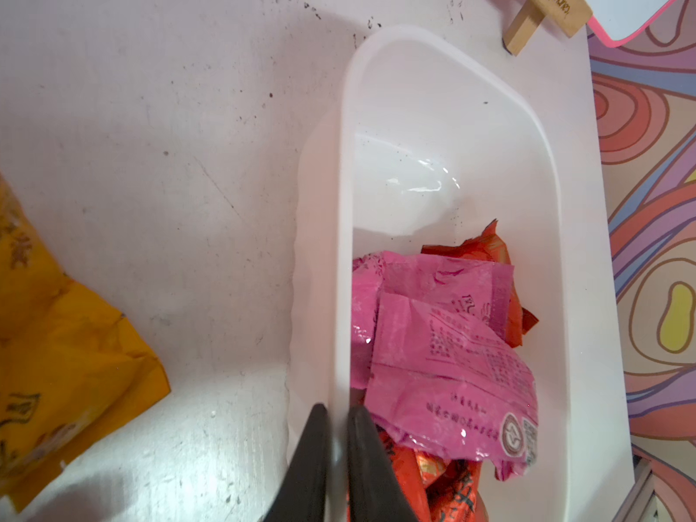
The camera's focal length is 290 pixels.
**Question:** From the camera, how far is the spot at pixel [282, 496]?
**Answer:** around 60 mm

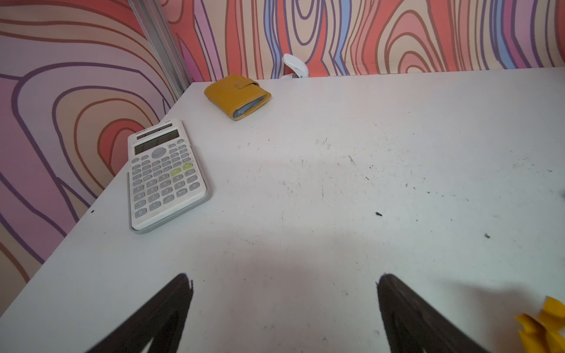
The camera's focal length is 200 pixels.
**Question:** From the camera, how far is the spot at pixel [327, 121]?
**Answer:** around 296 mm

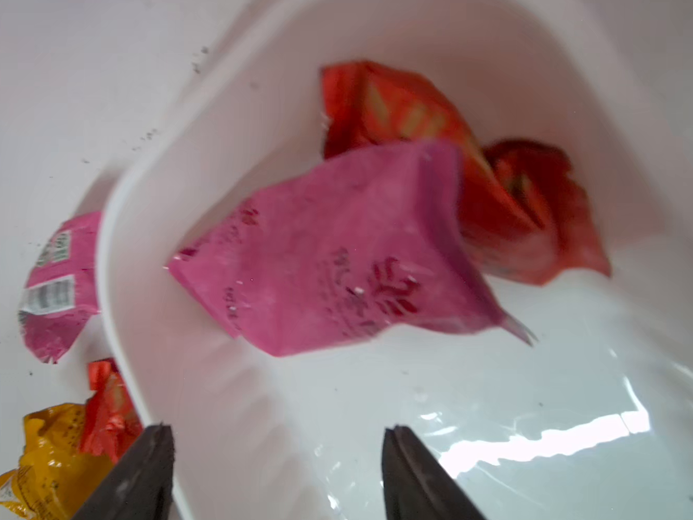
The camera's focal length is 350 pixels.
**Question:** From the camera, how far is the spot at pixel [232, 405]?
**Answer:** around 163 mm

